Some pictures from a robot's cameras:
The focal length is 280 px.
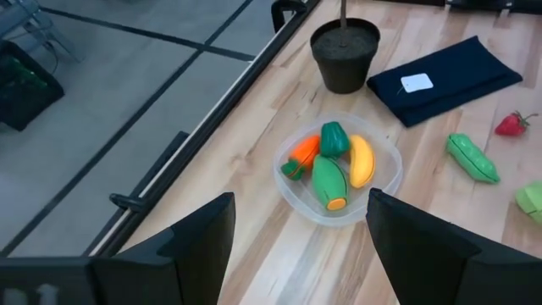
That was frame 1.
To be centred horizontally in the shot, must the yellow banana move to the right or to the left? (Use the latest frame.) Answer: left
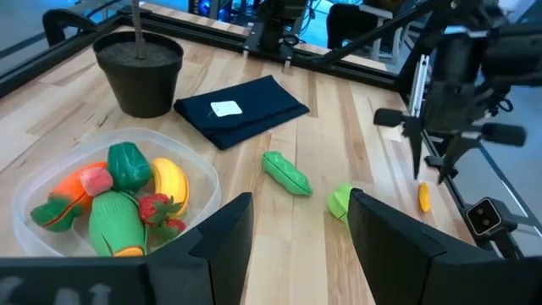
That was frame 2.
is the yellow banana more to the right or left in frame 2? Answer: left
